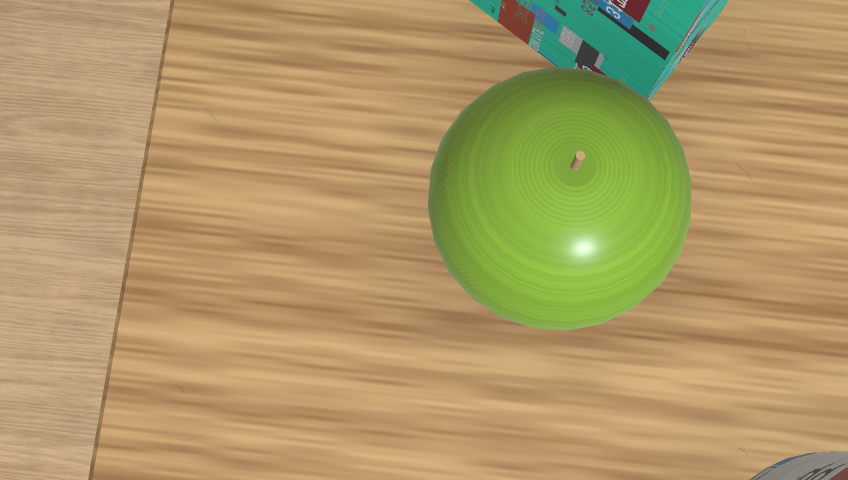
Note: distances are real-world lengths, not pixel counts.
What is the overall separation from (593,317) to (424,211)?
0.262ft

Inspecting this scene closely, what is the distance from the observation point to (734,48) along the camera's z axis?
14.66 inches

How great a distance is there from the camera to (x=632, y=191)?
0.288m

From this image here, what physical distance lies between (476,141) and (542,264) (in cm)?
4.0

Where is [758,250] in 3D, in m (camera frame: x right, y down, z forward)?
(0.114, 0.004, 0.357)

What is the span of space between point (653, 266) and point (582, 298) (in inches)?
0.89

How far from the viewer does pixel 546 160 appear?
287 millimetres

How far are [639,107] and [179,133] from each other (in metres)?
0.161

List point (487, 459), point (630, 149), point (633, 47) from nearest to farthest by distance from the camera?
point (630, 149) → point (633, 47) → point (487, 459)

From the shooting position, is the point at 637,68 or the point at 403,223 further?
the point at 403,223

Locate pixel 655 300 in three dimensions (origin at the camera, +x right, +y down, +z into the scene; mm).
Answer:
(78, 20, 354)

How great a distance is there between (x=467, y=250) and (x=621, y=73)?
0.086 metres

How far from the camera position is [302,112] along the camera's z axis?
367mm

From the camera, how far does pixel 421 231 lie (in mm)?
358

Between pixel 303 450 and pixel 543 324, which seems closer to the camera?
pixel 543 324

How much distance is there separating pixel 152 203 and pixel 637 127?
0.168m

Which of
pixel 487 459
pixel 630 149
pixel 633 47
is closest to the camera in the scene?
pixel 630 149

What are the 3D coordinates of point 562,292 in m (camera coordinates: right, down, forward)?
(0.039, 0.015, 0.294)

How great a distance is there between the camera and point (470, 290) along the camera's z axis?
312 millimetres

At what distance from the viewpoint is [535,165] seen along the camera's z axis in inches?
11.33

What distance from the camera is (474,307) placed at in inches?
13.90

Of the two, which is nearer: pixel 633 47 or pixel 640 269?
pixel 640 269

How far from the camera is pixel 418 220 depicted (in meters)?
0.359
